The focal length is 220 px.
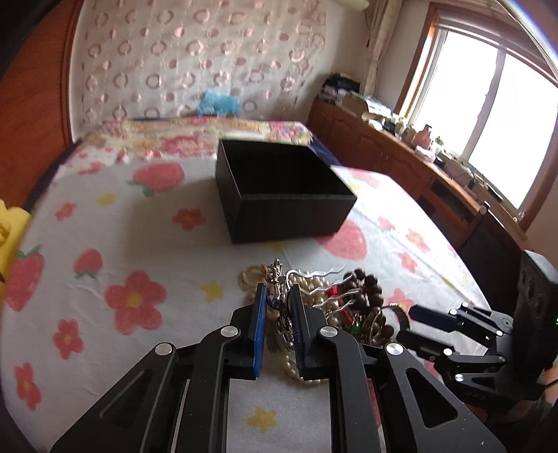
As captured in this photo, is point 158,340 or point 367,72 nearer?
point 158,340

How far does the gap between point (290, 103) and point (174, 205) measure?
2.130m

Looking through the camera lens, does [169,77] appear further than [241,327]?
Yes

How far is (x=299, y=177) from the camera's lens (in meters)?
0.301

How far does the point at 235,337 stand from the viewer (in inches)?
2.82

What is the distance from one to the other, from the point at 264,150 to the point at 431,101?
2048 mm

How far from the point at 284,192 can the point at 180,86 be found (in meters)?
1.906

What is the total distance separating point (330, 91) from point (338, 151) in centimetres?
70.4

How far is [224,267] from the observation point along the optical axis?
18.3 cm

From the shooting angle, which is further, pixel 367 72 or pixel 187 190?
pixel 367 72

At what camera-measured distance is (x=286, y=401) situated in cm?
11.6

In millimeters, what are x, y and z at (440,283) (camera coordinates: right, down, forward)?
(238, 68, 244)

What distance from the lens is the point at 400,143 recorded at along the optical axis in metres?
1.256

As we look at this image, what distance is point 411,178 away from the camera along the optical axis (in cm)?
117.9

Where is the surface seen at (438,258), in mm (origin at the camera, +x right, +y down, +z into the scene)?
(268, 36, 286)

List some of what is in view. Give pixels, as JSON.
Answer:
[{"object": "silver ornate hairpin", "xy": [277, 289]}]

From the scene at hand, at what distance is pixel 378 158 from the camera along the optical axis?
1392 mm

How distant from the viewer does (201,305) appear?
0.153 meters
